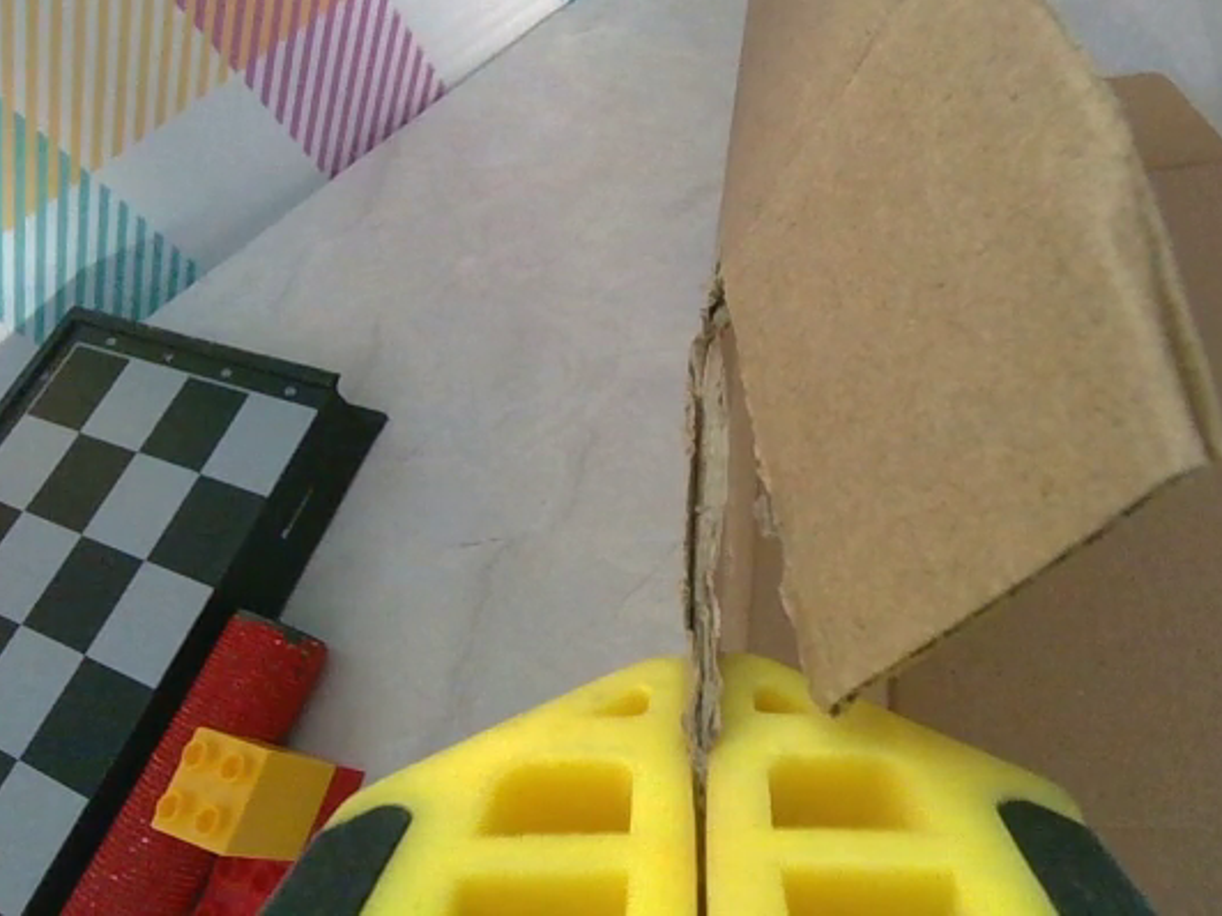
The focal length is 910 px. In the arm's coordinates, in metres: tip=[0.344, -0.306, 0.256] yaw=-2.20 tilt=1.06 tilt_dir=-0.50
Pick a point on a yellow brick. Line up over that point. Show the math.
Yellow brick: pixel (245, 792)
Where the gripper would land: (864, 875)
Gap right in the picture ≈ -0.191 m
Gap up in the picture ≈ 0.025 m
Picture right, in the arm's axes = (cos(yaw), sin(yaw)) = (cos(-2.20), sin(-2.20)) = (-0.589, -0.808)
Picture up, in the arm's axes = (-sin(yaw), cos(yaw)) = (0.808, -0.589)
Move = gap right × picture right + gap up × picture up = -0.191 × (-0.589, -0.808) + 0.025 × (0.808, -0.589) = (0.133, 0.140) m
Target = tip + move = (0.344, -0.306) + (0.133, 0.140) = (0.477, -0.166) m
Distance to move = √(0.133² + 0.140²) = 0.193 m
Lined up to begin with (within 0.02 m)? 0.193 ≥ 0.02, so no
